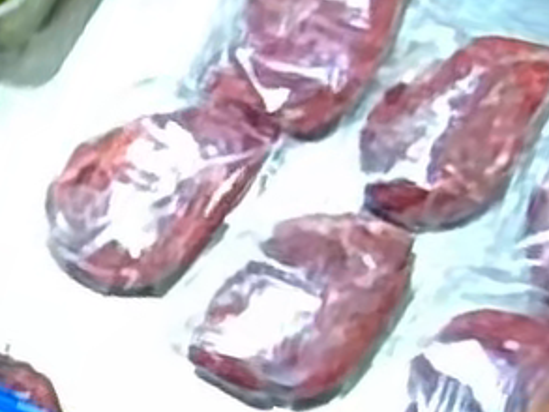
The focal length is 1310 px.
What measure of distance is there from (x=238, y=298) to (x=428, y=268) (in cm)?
11.2

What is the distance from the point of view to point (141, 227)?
73.4cm

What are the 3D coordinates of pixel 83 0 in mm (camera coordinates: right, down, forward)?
(-118, -127, 811)

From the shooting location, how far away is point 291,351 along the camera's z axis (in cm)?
71.4

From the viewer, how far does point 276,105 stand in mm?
760

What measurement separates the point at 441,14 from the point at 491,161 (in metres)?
0.107

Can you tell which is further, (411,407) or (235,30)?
(235,30)

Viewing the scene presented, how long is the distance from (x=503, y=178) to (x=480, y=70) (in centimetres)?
6.3

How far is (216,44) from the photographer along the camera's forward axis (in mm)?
781

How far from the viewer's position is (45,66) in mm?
801

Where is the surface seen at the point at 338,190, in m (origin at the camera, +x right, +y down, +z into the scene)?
(0.037, -0.009, 0.757)

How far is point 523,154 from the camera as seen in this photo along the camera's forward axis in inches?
29.86

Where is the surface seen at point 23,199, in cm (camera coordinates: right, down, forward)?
(-19.9, -0.5, 103.8)

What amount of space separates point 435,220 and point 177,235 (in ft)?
0.488

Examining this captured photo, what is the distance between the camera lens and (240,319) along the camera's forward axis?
0.714 m

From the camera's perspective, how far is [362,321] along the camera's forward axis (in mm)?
723

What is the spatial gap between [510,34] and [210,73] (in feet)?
0.608

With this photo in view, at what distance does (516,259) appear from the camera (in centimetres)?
73.9
